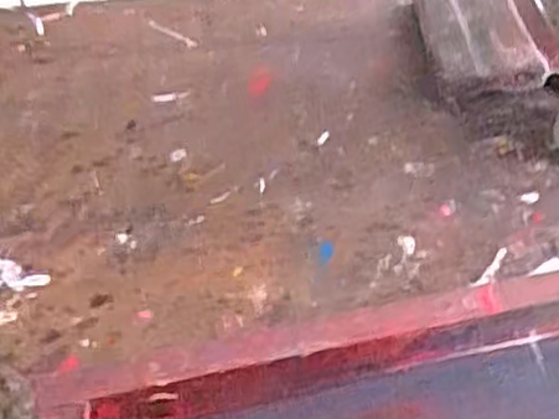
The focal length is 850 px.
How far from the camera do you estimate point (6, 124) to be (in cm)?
72.0

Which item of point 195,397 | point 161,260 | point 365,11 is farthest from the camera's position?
point 365,11

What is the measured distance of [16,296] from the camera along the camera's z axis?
1.831ft

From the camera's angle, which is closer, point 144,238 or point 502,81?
point 144,238

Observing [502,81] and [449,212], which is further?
[502,81]

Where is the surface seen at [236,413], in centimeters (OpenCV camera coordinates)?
(-2.4, 11.4, 47.1)

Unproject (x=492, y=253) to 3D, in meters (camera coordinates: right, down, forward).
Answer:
(0.151, 0.031, 0.598)

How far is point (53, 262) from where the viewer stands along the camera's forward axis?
0.583 m

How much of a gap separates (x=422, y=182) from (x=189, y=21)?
13.23 inches

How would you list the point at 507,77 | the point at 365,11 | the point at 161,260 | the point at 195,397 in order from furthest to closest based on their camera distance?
the point at 365,11, the point at 507,77, the point at 161,260, the point at 195,397

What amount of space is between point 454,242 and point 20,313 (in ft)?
0.985

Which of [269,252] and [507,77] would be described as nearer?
[269,252]

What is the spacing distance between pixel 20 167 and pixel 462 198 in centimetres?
35.0

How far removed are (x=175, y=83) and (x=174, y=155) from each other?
4.97 inches

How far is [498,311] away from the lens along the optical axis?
0.513 metres

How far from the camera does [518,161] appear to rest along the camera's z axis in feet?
2.253

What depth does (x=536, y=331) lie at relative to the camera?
1.717 ft

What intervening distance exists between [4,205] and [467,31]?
436 millimetres

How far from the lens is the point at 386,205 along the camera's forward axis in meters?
0.637

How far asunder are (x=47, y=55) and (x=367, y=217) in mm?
362

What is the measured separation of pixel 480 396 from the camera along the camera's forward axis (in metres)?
0.494

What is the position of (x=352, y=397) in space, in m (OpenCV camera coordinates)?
(0.042, 0.108, 0.482)

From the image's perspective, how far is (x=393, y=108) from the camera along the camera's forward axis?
0.740 metres
